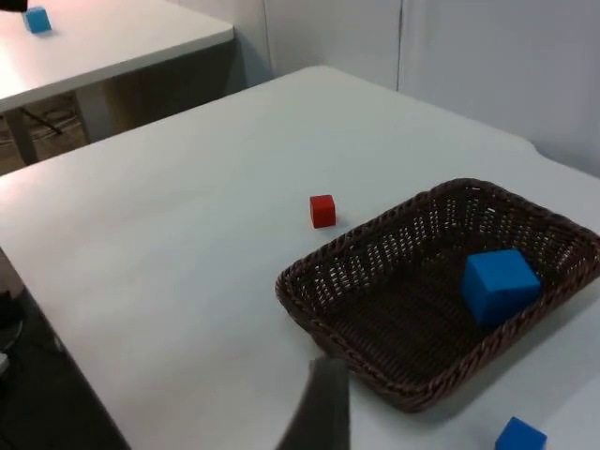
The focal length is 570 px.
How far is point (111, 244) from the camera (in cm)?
71.9
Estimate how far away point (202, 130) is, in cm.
96.2
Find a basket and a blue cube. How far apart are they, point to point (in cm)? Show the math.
Basket: at (310, 300), depth: about 56.3 cm
Blue cube: at (500, 284), depth: about 52.8 cm
Difference in the image plane: about 17.4 cm
Depth difference = 56.3 - 52.8 = 3.5 cm
Distance = sqrt(difference in the image plane^2 + depth difference^2) = sqrt(17.4^2 + 3.5^2) = 17.7 cm
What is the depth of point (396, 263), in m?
0.62
